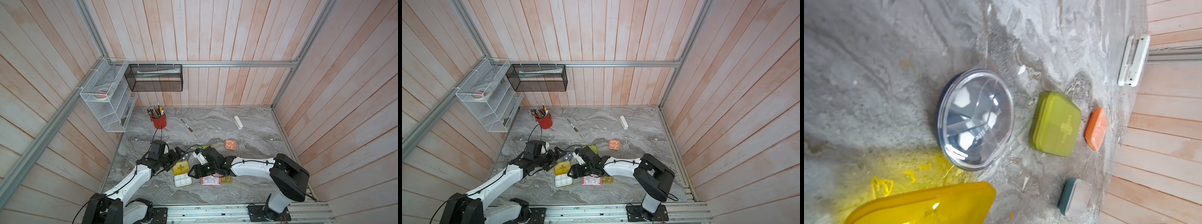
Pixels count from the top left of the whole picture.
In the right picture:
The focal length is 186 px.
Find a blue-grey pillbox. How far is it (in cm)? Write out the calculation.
Location: (1075, 197)
Endpoints: (1069, 217), (1080, 179)
Span in the image = √((1080 − 1069)² + (217 − 179)²) = 40 px
True span ≈ 6.8 cm
Depth = focal length × true span / span in the image = 186 × 6.8 / 40 = 31.6 cm
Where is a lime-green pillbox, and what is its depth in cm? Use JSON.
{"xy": [1055, 125], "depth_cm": 22.3}
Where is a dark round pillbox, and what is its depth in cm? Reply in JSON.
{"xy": [974, 120], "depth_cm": 15.0}
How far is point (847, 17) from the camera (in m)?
0.092
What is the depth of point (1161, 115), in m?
0.665
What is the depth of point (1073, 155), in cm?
34.4
